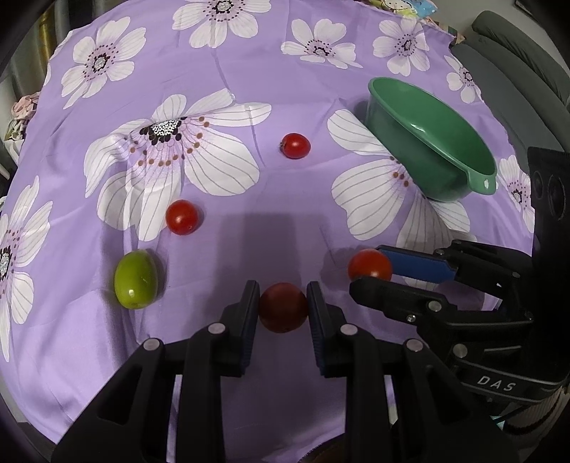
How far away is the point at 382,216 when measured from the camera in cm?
19.3

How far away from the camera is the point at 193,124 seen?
0.633 feet

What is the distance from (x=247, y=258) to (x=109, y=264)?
10.6 centimetres

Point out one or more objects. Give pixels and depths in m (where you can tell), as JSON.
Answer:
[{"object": "purple flowered cloth", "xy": [249, 71], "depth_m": 0.319}, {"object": "green fruit", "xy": [135, 279], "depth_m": 0.114}, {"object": "dark red tomato", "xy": [283, 307], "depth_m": 0.106}, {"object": "grey chair", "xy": [517, 71]}]

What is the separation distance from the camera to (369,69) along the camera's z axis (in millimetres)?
454

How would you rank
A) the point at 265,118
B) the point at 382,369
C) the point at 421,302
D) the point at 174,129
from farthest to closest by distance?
the point at 265,118, the point at 174,129, the point at 421,302, the point at 382,369

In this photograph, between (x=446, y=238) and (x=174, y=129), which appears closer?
(x=446, y=238)

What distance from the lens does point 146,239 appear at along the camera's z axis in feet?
0.510

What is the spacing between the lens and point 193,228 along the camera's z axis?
0.527 feet

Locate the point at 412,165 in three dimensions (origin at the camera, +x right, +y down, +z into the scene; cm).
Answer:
(13.1, -7.0, 19.2)

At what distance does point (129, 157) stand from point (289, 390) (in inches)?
9.88

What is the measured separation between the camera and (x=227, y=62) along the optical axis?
1.105 feet

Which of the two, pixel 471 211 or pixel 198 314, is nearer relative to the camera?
pixel 198 314

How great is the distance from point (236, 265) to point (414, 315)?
123 mm

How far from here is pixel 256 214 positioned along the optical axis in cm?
18.3

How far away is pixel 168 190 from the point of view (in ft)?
0.587

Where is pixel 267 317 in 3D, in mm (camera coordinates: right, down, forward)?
(-9, 44, 107)

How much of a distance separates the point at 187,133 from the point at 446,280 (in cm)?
25.8
